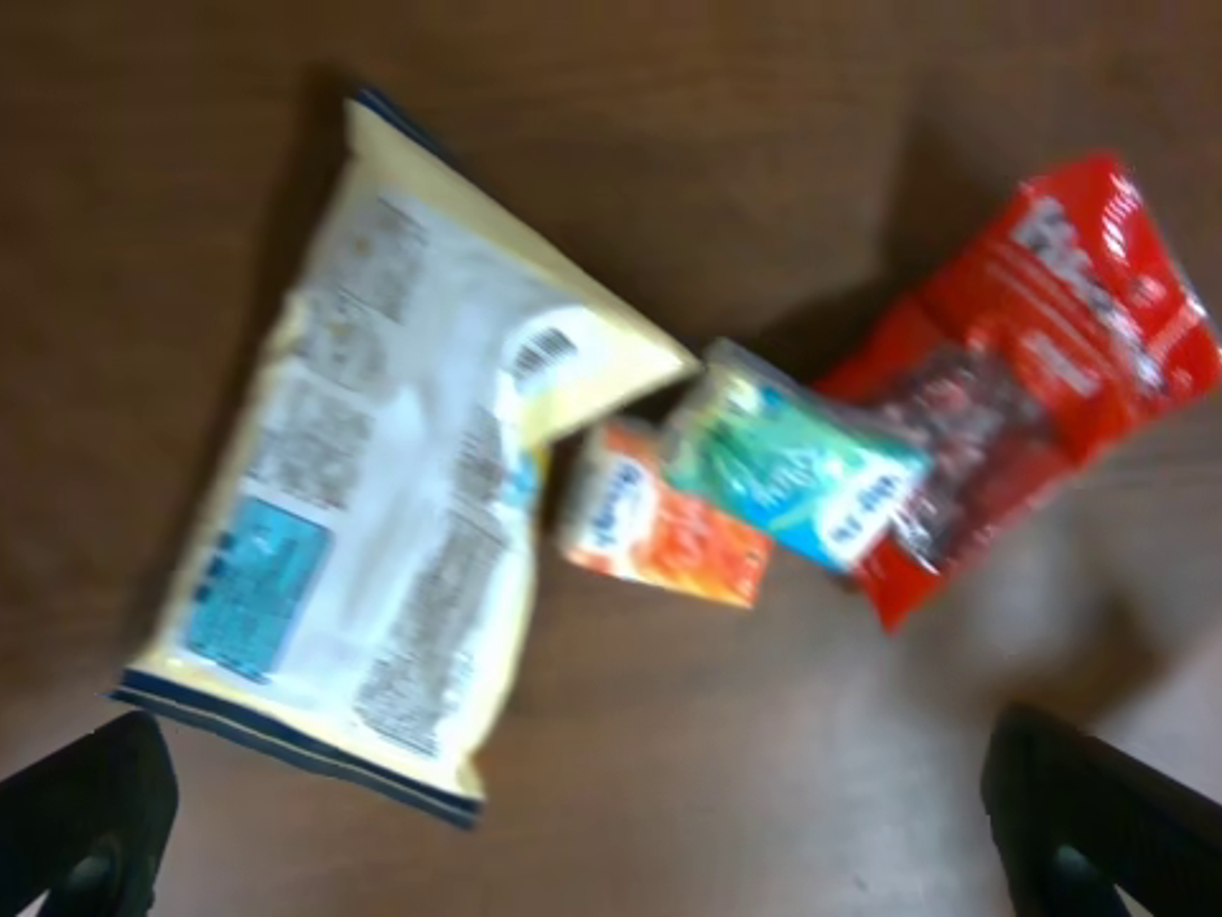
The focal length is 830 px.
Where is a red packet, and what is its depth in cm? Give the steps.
Location: (1050, 342)
Endpoints: (921, 286), (1064, 478)
Size in pixels = √((1064 − 921)² + (478 − 286)²) = 239 px
Physical size ≈ 8.8 cm
Distance = focal length × physical size / size in pixels = 830 × 8.8 / 239 = 30.6 cm
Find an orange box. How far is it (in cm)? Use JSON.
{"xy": [642, 533], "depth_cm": 29.2}
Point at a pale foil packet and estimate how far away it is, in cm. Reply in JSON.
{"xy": [449, 352], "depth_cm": 24.7}
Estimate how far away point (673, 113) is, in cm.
29.5
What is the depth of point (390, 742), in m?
0.289
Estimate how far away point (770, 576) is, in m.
0.336
